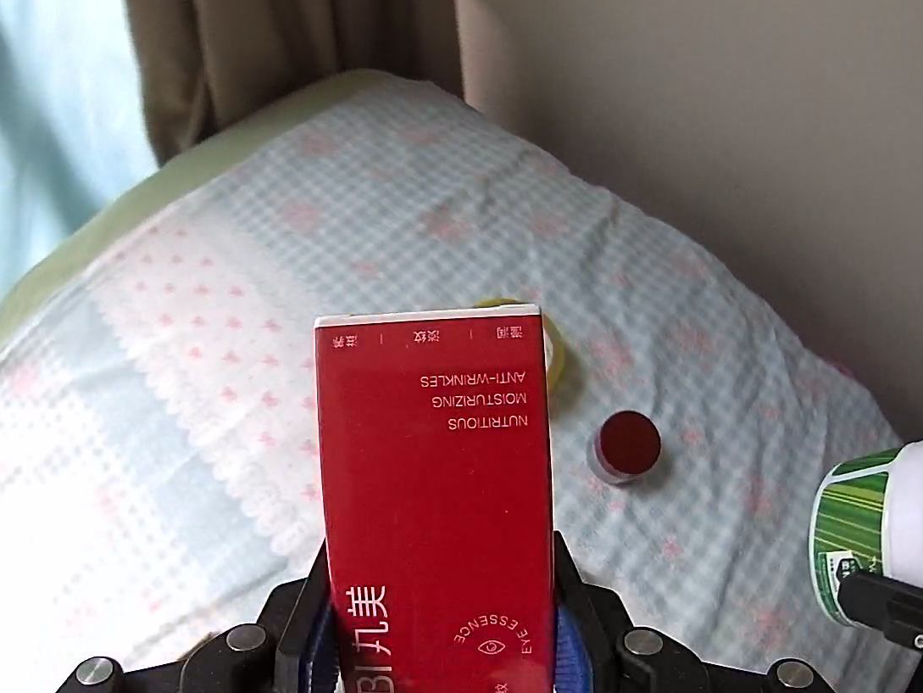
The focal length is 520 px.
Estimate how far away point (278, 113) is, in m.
0.629
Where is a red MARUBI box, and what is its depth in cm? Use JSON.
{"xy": [435, 433], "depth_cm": 9.0}
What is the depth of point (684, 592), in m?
0.403
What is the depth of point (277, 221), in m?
0.543
